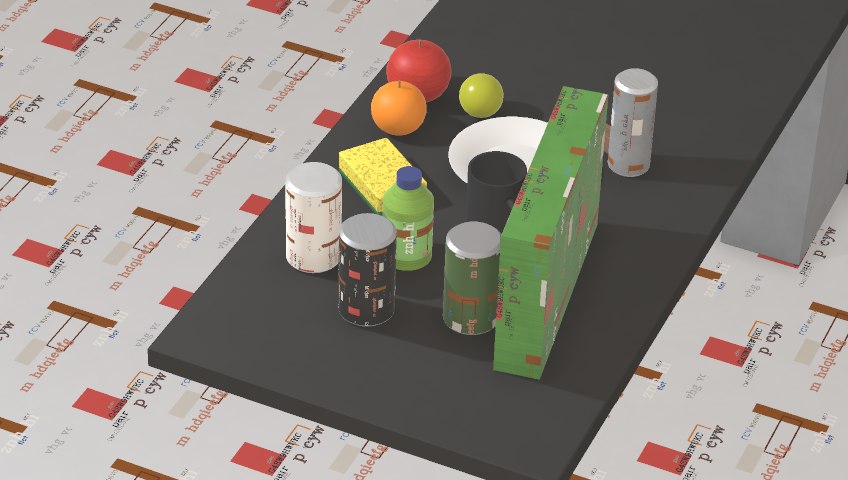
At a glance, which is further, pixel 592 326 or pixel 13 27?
pixel 13 27

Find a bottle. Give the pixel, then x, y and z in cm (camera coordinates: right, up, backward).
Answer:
[410, 218], at (-1.6, 2.5, -321.0)

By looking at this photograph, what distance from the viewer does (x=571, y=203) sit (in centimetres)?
309.1

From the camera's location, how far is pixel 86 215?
15.616 ft

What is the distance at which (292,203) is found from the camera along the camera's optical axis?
3.193 meters

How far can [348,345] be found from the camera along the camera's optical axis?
3.151 meters

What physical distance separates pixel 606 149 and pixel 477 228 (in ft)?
1.235

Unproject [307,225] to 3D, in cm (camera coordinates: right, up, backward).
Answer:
(-13.6, 1.7, -320.1)

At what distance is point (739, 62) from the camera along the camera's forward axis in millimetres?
3618

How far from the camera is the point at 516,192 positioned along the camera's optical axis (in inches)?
126.82

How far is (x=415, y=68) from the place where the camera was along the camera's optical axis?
11.397 feet

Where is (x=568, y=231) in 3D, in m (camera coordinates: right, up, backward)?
(0.164, 0.010, -3.110)

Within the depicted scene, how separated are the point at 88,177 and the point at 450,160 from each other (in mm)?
1576

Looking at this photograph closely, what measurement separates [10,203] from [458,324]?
5.897 feet

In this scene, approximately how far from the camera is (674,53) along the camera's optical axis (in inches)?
142.91

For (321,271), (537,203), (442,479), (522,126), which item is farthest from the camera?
(442,479)

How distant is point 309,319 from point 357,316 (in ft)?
0.197

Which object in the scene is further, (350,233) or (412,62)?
(412,62)
